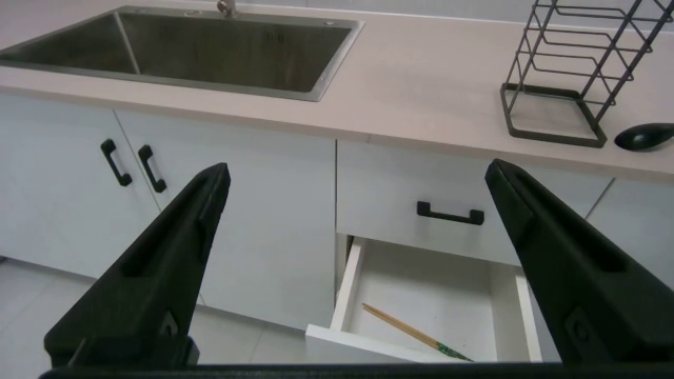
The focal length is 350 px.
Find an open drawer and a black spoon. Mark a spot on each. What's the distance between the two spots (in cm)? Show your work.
Open drawer: pixel (349, 284), depth: about 62.1 cm
Black spoon: pixel (645, 134), depth: about 45.2 cm
Offset in the image plane: about 44.9 cm
Depth offset = 62.1 - 45.2 = 16.9 cm
Total distance = sqrt(offset in the image plane^2 + depth offset^2) = sqrt(44.9^2 + 16.9^2) = 48.0 cm
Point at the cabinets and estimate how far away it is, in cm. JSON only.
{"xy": [242, 211], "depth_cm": 67.2}
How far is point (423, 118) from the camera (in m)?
0.512
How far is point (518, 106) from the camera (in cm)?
53.4
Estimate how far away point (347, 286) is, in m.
0.618
